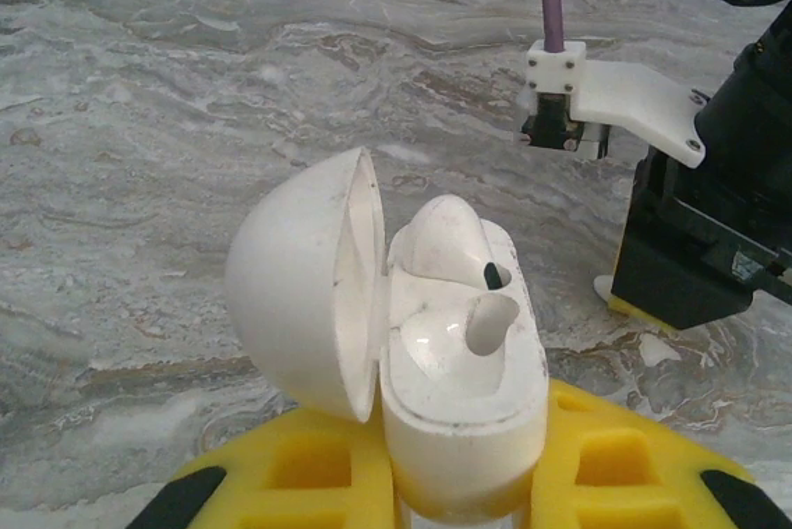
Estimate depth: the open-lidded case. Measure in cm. 7.2 cm
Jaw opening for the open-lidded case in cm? 4.6 cm
